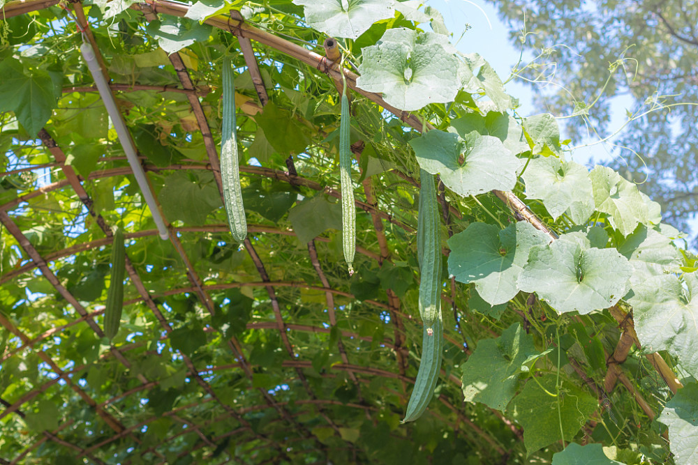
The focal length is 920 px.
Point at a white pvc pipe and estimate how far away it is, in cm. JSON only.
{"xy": [123, 136], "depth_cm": 237.0}
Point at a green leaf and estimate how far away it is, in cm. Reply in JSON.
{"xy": [576, 275], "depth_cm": 165.8}
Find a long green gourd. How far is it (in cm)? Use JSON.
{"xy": [427, 299], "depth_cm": 165.0}
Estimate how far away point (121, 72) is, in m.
2.28
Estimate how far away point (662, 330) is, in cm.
164.6
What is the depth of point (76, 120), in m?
2.49
